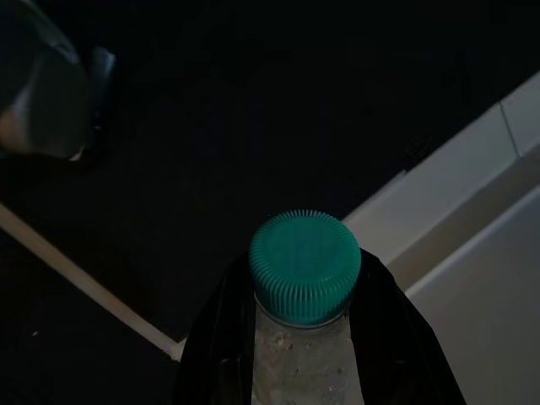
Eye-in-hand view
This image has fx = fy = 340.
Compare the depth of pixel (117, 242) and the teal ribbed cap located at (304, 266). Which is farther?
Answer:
Farther: pixel (117, 242)
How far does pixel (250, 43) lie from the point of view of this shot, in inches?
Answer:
Pixel (250, 43) sits about 20 inches away.
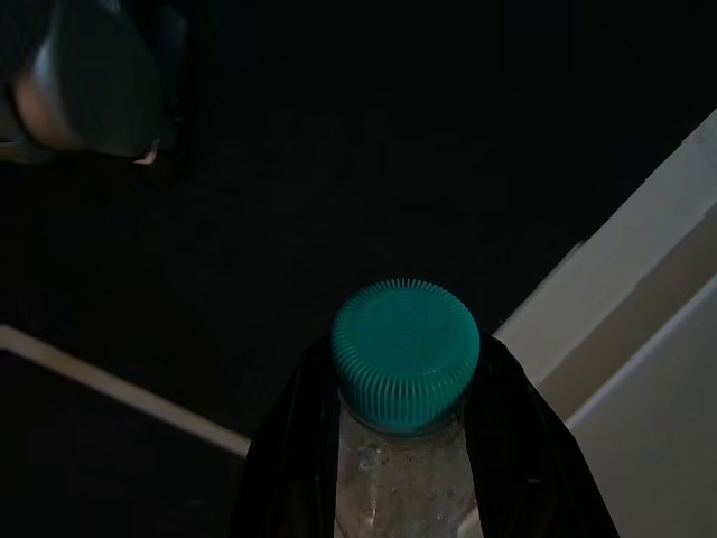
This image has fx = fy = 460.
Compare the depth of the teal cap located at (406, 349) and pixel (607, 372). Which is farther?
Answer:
Farther: pixel (607, 372)
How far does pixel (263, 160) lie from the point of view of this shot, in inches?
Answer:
Pixel (263, 160) sits about 21 inches away.
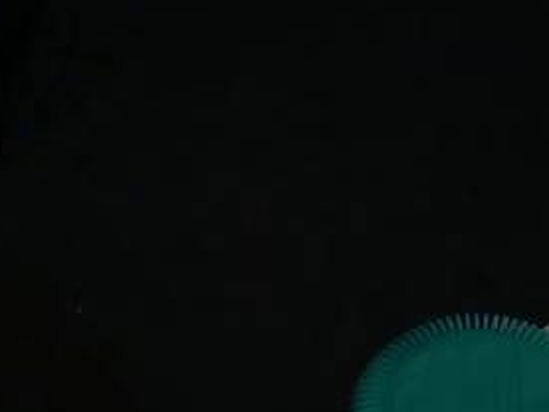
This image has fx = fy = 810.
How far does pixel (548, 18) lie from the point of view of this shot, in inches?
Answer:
Pixel (548, 18) sits about 21 inches away.
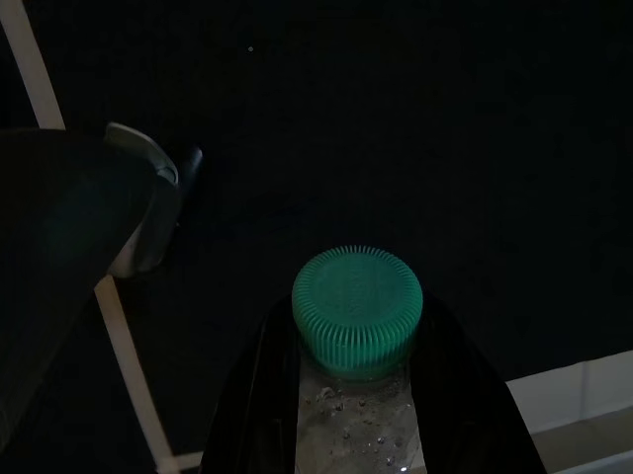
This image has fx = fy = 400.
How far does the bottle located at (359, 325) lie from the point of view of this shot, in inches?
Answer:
The bottle located at (359, 325) sits about 3 inches away.
